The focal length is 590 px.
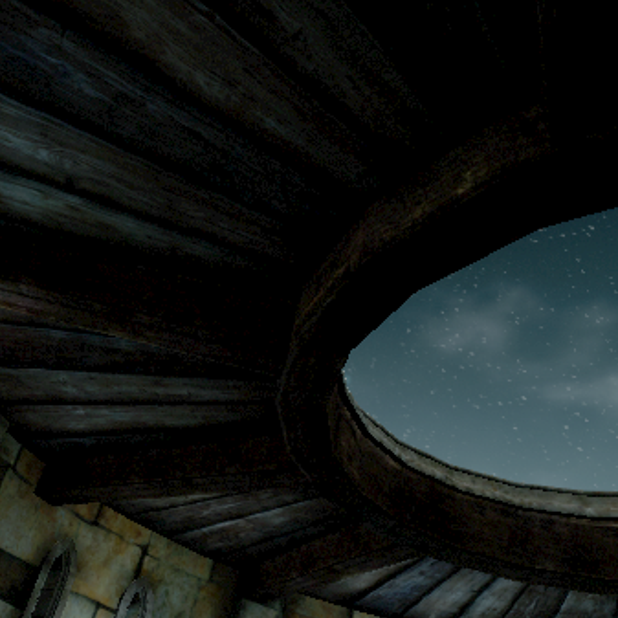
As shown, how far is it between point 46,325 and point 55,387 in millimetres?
702

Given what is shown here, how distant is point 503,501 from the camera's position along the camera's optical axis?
4.38 meters

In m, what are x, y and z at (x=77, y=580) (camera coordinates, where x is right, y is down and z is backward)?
(-2.04, 2.40, -4.77)

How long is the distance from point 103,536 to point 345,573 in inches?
87.6

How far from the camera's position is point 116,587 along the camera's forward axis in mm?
5051

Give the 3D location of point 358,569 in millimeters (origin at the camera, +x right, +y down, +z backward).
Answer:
(361, 2088, -4687)

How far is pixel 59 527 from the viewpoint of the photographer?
15.6 ft

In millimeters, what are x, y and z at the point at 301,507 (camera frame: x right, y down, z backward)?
(-87, 1595, -4655)

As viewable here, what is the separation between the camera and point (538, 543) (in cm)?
427

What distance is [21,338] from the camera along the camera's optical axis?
343 centimetres

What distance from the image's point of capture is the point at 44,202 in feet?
8.57

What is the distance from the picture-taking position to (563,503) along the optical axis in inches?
178

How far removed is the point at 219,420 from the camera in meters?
3.85

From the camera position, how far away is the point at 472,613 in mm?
5866

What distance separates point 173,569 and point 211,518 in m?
0.99

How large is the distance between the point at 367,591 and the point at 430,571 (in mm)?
951

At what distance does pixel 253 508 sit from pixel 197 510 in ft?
1.90
